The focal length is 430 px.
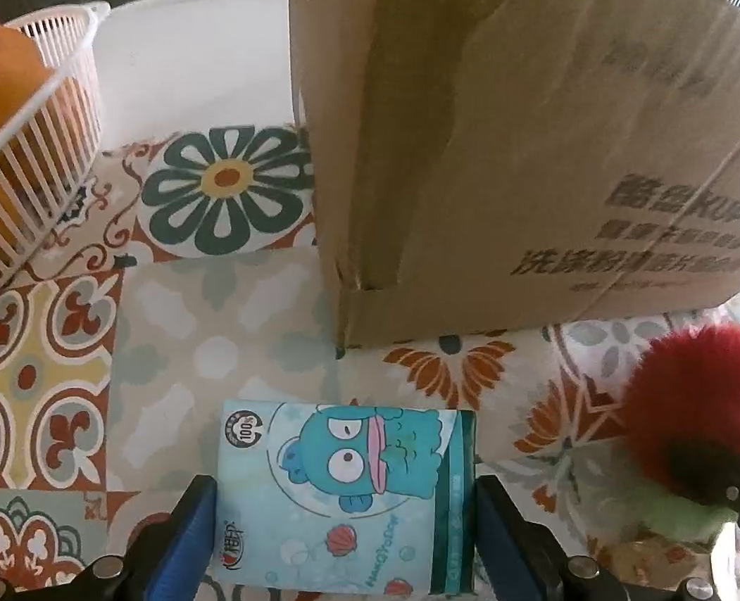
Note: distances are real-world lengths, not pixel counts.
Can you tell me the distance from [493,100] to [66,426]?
0.589 ft

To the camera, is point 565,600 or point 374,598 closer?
point 565,600

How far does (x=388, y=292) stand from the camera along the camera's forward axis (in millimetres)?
128

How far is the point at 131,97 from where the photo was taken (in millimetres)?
245

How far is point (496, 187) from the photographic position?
0.09 m

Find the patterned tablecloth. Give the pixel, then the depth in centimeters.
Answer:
(216, 344), 16.2 centimeters

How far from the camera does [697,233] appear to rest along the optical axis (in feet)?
0.39

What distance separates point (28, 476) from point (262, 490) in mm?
116

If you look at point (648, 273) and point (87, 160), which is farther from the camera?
point (87, 160)

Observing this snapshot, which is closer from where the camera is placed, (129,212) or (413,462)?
(413,462)

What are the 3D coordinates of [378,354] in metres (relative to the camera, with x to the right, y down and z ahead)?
(0.003, 0.021, 0.168)

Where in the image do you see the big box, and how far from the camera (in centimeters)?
(526, 126), 7.7 centimeters

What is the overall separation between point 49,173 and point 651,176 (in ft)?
0.78

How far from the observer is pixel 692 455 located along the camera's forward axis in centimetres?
10.8

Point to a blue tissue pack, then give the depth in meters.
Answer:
(350, 499), 0.099 meters

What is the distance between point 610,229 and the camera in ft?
0.37

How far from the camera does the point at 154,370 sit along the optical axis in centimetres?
15.4

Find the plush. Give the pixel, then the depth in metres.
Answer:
(702, 407), 0.111 metres

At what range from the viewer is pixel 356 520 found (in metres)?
0.10

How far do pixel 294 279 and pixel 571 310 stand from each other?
4.57 inches

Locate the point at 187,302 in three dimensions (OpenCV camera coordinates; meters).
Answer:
(-0.076, -0.001, 0.170)
